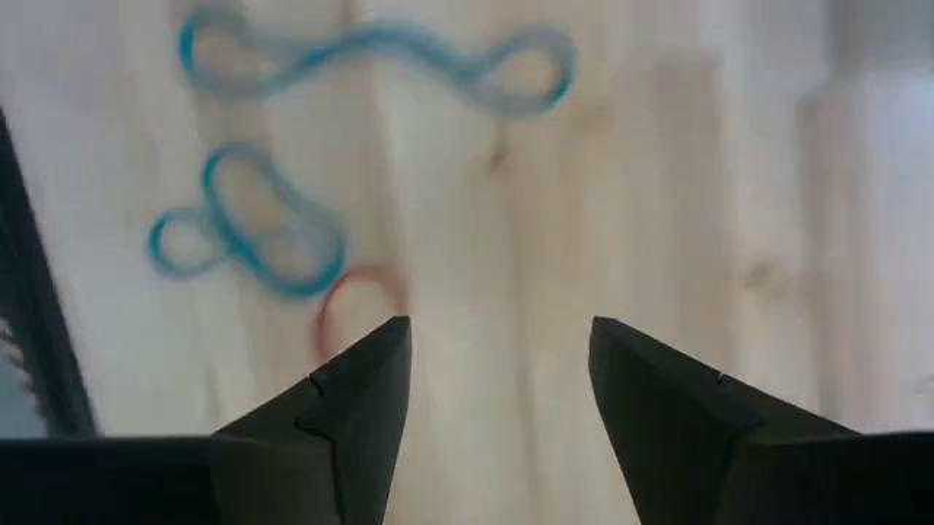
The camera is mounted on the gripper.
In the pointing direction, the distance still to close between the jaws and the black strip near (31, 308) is 7.7 cm.
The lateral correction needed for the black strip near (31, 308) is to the left.
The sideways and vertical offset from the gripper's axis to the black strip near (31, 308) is 18.8 cm to the left and 2.9 cm down.
